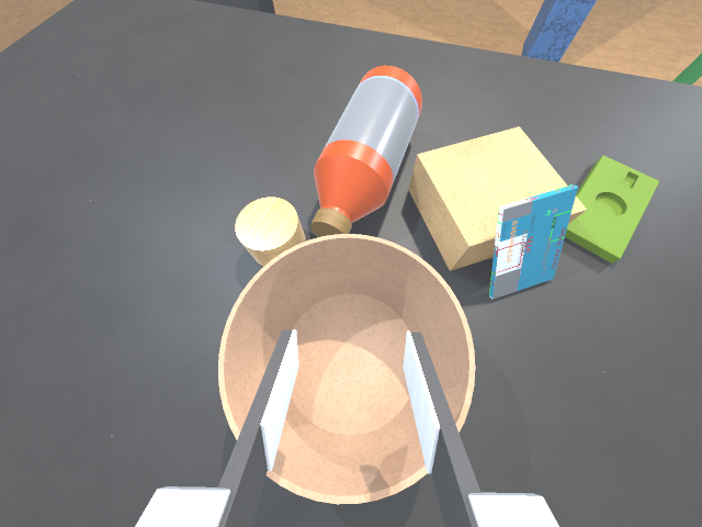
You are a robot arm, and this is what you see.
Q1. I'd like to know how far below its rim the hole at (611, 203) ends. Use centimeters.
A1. 0.5

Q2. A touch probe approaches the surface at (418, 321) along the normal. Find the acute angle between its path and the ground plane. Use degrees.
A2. 14

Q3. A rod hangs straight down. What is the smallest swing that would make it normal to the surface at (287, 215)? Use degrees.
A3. 0

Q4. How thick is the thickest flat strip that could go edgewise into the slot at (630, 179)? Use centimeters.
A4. 0.9

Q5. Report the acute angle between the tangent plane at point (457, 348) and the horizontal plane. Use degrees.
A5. 87

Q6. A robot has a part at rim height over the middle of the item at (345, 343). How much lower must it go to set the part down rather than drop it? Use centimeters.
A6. 7.1

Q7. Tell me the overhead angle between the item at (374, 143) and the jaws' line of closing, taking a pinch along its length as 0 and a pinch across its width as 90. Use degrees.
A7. 70

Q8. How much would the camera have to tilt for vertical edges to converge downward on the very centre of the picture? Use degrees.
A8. 24

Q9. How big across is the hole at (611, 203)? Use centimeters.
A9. 2.6

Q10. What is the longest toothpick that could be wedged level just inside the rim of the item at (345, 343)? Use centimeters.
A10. 12.2

